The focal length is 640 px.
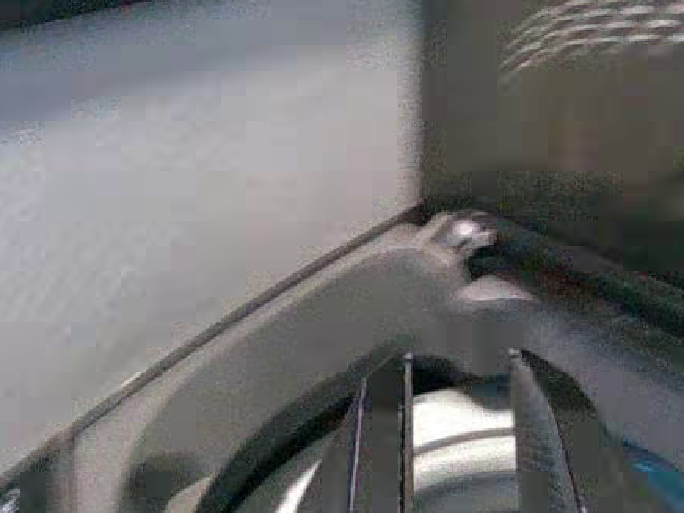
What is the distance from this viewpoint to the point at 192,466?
14.56 inches

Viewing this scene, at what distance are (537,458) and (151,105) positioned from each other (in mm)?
340

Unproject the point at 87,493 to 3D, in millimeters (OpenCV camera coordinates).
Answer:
(-130, 122, 332)

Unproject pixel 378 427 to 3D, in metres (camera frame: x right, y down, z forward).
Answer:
(0.005, 0.023, 0.085)

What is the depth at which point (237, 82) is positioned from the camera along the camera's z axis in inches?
16.15

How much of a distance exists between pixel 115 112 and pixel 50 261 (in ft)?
0.296

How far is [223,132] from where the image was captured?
0.416 m

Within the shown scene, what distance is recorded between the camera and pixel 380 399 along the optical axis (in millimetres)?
90

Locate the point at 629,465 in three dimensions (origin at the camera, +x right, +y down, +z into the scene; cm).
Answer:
(3.7, 2.6, 7.7)

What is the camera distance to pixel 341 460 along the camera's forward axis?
0.081 meters

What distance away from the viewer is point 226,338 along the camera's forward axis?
411mm

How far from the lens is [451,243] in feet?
1.547

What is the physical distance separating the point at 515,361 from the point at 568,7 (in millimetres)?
329

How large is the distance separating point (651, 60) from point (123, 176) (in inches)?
12.07

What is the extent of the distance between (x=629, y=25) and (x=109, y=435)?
370mm

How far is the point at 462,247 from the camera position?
1.525 feet

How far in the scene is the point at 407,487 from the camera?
0.076m
